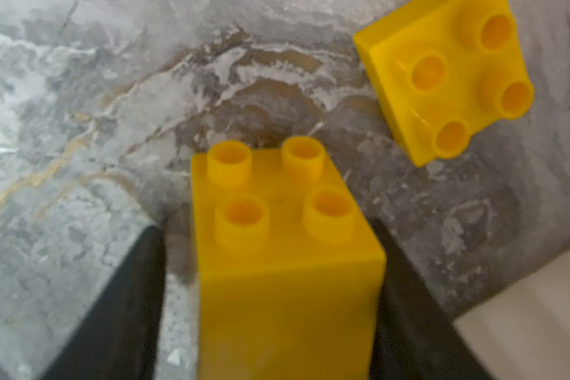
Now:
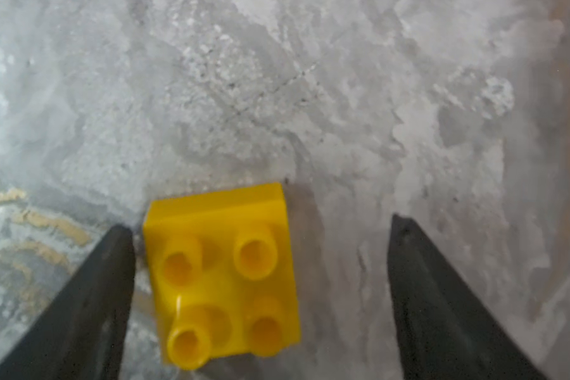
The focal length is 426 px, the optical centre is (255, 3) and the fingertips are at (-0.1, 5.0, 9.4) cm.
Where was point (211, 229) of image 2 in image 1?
[446, 21]
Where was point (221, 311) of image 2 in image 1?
[469, 93]
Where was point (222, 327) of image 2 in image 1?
[475, 104]
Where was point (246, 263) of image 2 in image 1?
[488, 40]
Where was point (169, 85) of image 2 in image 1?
out of view
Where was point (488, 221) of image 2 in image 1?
out of view
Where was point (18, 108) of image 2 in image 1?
out of view
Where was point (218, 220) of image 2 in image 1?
[453, 9]
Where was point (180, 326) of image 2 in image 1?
[440, 121]
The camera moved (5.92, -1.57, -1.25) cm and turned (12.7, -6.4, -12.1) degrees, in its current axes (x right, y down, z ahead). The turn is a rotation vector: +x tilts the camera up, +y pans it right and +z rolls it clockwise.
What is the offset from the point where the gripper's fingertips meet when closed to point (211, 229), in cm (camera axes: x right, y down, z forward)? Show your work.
Match in image 1: (446, 21)
Lens distortion: small
Corrected for the turn = (446, 21) rotated by (-12.7, 6.4, 12.1) degrees = (497, 172)
Shift in x = 497 - 211 = 286 px
Pixels from centre = 497 - 255 = 242 px
Depth = (focal length * move right - pixels from centre * move ahead) / shift = (426 * 5.92 - 242 * (-1.25)) / 286 = (2521.92 - (-302.5)) / 286 = 2824.42 / 286 = 9.9 cm
Right of the camera ~ -1.0 cm
Down from the camera ~ 4.9 cm
From the fingertips = (right, down, depth) - fingertips = (-1.0, 4.9, 9.9) - (-0.1, 5.0, 9.4) = (-0.9, -0.1, 0.5) cm
If I closed now, would that point be between the fingertips? yes
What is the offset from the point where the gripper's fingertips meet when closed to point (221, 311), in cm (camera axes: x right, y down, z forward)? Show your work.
Match in image 1: (469, 93)
Lens distortion: small
Corrected for the turn = (469, 93) rotated by (-12.7, 6.4, 12.1) degrees = (517, 265)
Shift in x = 517 - 221 = 296 px
Pixels from centre = 517 - 255 = 262 px
Depth = (focal length * move right - pixels from centre * move ahead) / shift = (426 * 5.92 - 262 * (-1.25)) / 296 = (2521.92 - (-327.5)) / 296 = 2849.42 / 296 = 9.6 cm
Right of the camera ~ -0.8 cm
Down from the camera ~ 6.5 cm
From the fingertips = (right, down, depth) - fingertips = (-0.8, 6.5, 9.6) - (-0.1, 5.0, 9.4) = (-0.7, 1.5, 0.2) cm
If I closed now, would that point be between the fingertips? maybe
